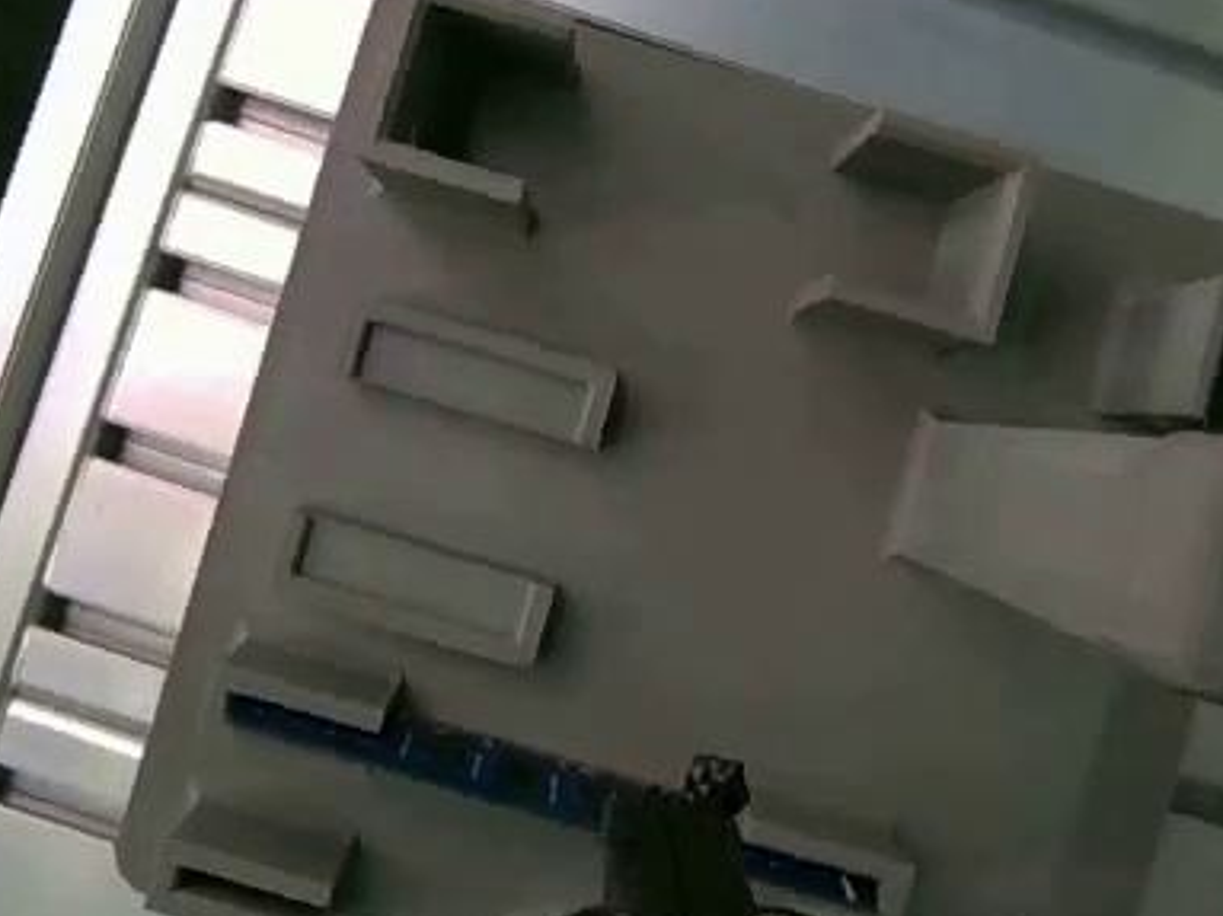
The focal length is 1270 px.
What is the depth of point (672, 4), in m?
0.282
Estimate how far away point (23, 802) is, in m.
0.278
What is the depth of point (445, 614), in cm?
26.1
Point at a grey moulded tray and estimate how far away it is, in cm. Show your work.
Location: (659, 355)
Endpoints: (244, 428), (1190, 708)
Size in pixels = √((1190 - 244)² + (708 - 428)²) = 987 px
Real size ≈ 21.4 cm
Distance from the camera = focal length × real size / size in pixels = 1270 × 21.4 / 987 = 27.5 cm
